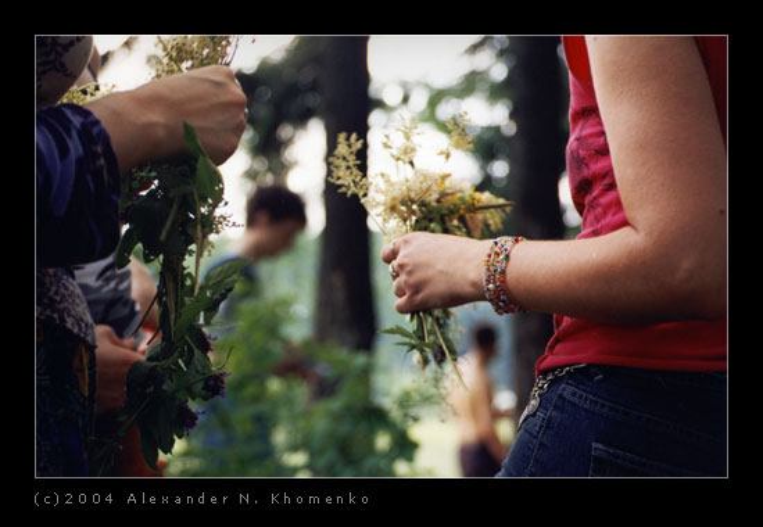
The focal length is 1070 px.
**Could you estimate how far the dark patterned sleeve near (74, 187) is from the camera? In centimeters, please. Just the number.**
81.0

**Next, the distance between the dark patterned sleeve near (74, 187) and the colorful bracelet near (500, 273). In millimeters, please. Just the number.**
334

